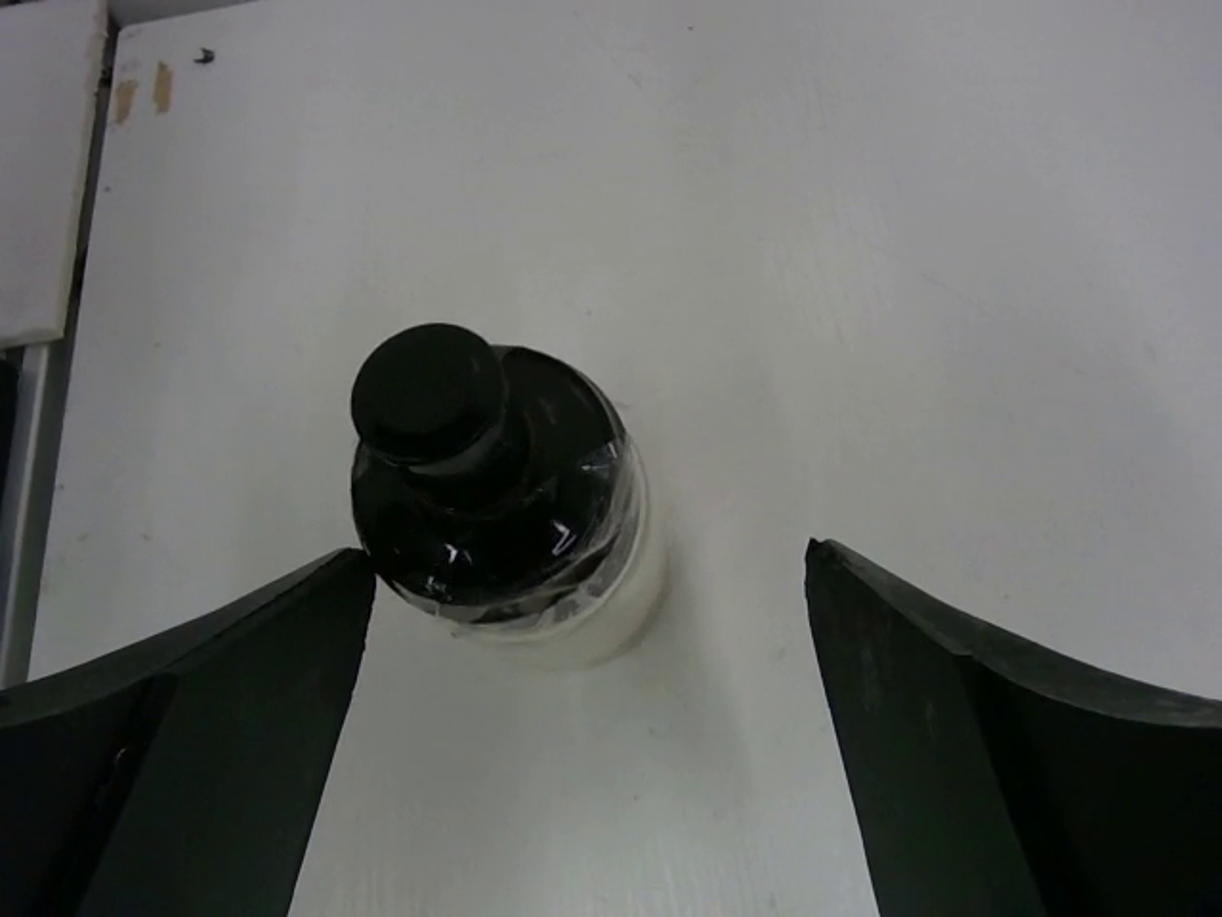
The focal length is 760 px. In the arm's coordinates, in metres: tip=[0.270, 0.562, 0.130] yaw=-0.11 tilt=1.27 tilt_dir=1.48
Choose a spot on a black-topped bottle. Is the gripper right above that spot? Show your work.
Black-topped bottle: at (503, 514)
Going straight down, the gripper lands at: (588, 561)
Error right in the picture ≈ -0.013 m
Error up in the picture ≈ 0.004 m
Picture right, in the arm's axes = (cos(yaw), sin(yaw)) = (cos(-0.11), sin(-0.11)) = (0.994, -0.110)
Picture up, in the arm's axes = (-sin(yaw), cos(yaw)) = (0.110, 0.994)
Move = error right * picture right + error up * picture up = -0.013 * (0.994, -0.110) + 0.004 * (0.110, 0.994) = (-0.012, 0.005) m
New position = tip + move = (0.270, 0.562) + (-0.012, 0.005) = (0.258, 0.567) m
Length of the move = sqrt((-0.012)^2 + 0.005^2) = 0.013 m
Lined up (within 0.02 m)? 0.013 < 0.02, so yes
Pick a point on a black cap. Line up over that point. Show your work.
Black cap: at (430, 390)
Going straight down, the gripper lands at: (588, 561)
Error right in the picture ≈ -0.019 m
Error up in the picture ≈ 0.015 m
Picture right, in the arm's axes = (cos(yaw), sin(yaw)) = (cos(-0.11), sin(-0.11)) = (0.994, -0.110)
Picture up, in the arm's axes = (-sin(yaw), cos(yaw)) = (0.110, 0.994)
Move = error right * picture right + error up * picture up = -0.019 * (0.994, -0.110) + 0.015 * (0.110, 0.994) = (-0.017, 0.017) m
New position = tip + move = (0.270, 0.562) + (-0.017, 0.017) = (0.253, 0.579) m
Length of the move = sqrt((-0.017)^2 + 0.017^2) = 0.024 m
Lined up to begin with (within 0.02 m)? 0.024 >= 0.02, so no
